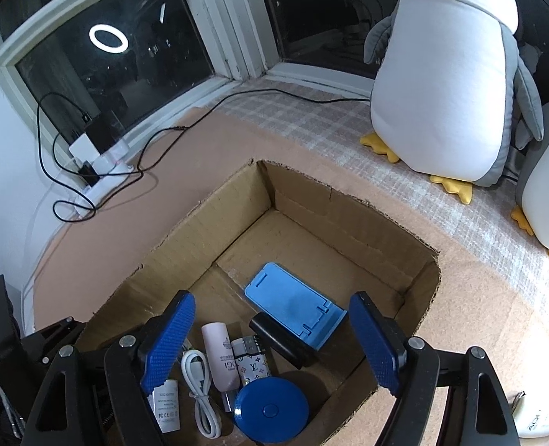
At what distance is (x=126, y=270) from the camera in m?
0.240

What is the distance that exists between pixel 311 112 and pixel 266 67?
217 millimetres

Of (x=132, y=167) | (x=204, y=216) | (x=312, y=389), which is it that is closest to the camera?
(x=312, y=389)

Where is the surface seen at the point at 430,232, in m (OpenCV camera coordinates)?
(0.145, 0.008, 0.186)

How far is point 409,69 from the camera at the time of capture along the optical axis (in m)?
0.158

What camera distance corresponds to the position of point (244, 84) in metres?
0.448

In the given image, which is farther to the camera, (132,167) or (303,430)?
(132,167)

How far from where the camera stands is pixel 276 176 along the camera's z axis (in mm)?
196

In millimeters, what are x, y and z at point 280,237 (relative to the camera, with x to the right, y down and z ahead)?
(5, 13, 212)

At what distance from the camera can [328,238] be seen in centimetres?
19.4

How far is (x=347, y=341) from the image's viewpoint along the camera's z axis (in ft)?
0.491

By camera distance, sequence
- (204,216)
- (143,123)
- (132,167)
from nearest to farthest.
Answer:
(204,216)
(132,167)
(143,123)

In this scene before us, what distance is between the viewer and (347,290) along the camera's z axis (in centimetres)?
17.2

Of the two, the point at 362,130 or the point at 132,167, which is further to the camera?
the point at 132,167

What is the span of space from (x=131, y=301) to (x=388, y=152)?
0.302 metres

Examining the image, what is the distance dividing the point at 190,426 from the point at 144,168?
14.58 inches

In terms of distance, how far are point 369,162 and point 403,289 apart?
15.3cm

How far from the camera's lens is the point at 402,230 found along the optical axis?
5.02 inches

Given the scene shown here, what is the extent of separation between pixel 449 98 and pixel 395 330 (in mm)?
193

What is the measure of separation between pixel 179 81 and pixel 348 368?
0.567 meters

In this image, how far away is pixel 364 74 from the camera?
32.9 centimetres

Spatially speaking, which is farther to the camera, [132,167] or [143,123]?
[143,123]

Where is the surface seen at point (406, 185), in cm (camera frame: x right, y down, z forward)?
(14.2, -4.1, 22.3)
